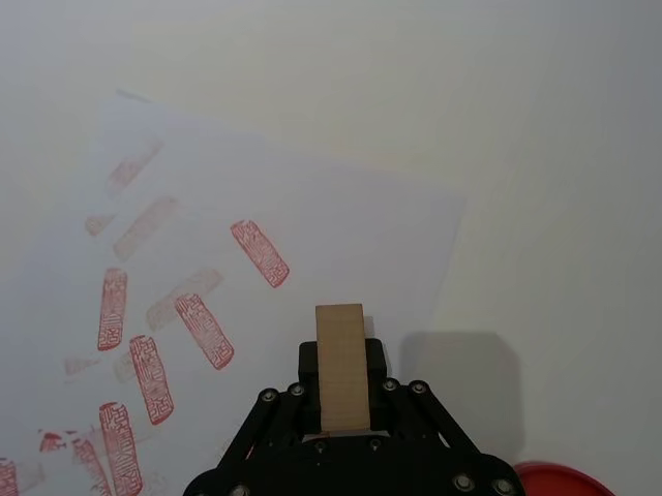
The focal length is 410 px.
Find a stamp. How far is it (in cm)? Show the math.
Pixel: (246, 233)
Endpoints: (250, 259), (271, 243)
Apparent size = √((271 - 250)² + (259 - 243)²) = 26 px
True size ≈ 1.3 cm
Depth = focal length · true size / apparent size = 410 · 1.3 / 26 = 20.5 cm
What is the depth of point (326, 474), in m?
0.10
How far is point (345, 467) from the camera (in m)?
0.10
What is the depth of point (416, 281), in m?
0.20
